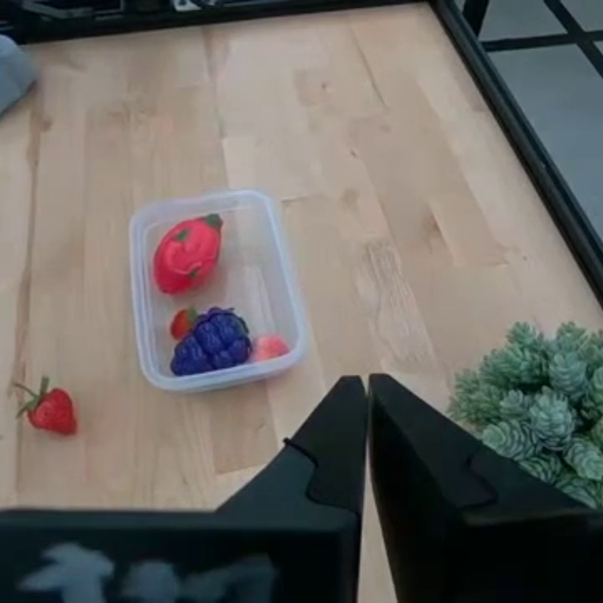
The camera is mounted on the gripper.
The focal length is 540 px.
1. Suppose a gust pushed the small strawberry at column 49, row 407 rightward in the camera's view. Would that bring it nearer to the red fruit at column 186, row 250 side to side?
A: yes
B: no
A: yes
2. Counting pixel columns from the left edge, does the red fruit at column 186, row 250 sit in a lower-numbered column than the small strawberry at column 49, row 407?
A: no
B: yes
A: no
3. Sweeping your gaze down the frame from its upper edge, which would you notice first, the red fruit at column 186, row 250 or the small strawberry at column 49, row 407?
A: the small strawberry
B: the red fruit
B: the red fruit
